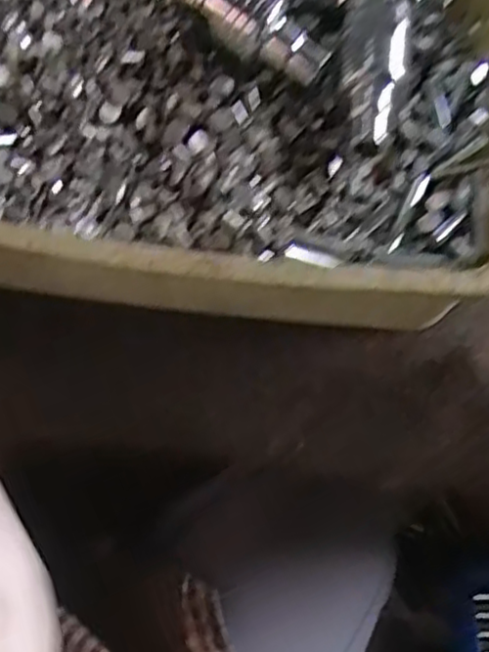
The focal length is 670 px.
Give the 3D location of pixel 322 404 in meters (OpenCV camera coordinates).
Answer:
(0.027, 0.028, 0.239)

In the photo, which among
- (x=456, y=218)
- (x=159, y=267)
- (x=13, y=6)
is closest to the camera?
(x=159, y=267)

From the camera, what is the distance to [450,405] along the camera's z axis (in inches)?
9.26

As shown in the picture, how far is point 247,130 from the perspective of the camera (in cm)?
22.2

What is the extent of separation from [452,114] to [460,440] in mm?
111

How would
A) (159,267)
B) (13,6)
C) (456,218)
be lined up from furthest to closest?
(13,6)
(456,218)
(159,267)

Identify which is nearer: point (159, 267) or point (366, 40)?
point (159, 267)

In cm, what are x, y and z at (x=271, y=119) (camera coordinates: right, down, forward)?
(0.8, -6.4, 22.6)

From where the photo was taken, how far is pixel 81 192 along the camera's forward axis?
217mm

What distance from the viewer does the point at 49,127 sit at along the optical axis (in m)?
0.221

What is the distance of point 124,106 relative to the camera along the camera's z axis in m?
0.228

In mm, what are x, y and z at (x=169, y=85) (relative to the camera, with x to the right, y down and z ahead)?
(-25, -76, 229)

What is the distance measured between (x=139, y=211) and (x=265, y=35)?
6.7 cm

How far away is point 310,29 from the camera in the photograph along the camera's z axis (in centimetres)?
24.8

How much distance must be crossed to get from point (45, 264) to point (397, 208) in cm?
11.2

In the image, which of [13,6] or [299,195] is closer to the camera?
[299,195]

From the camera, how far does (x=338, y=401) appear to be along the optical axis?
238 mm

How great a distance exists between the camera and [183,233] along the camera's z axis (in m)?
0.203

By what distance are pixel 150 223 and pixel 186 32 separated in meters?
0.072

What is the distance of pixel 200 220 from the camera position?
0.675 feet

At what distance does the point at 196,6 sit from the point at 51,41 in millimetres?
50

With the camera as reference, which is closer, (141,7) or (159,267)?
(159,267)
